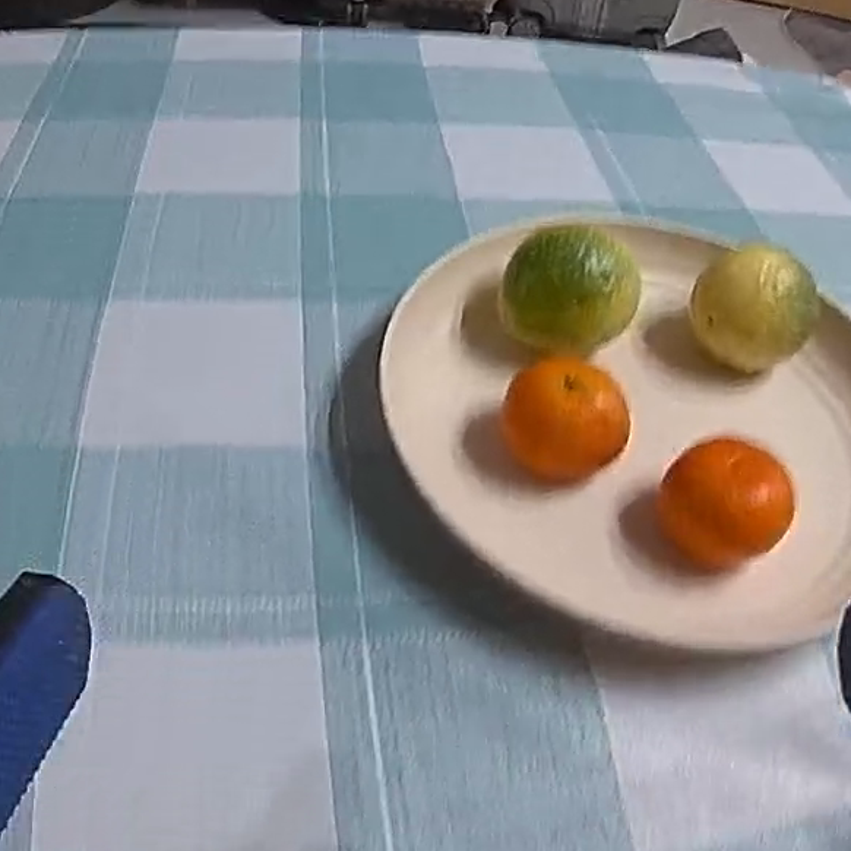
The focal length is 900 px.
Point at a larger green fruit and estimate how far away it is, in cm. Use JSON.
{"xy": [570, 287], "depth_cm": 35.0}
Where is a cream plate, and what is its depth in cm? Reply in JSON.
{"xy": [838, 413], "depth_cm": 36.8}
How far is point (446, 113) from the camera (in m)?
0.542
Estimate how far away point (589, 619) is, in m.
0.256
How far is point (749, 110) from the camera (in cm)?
61.3
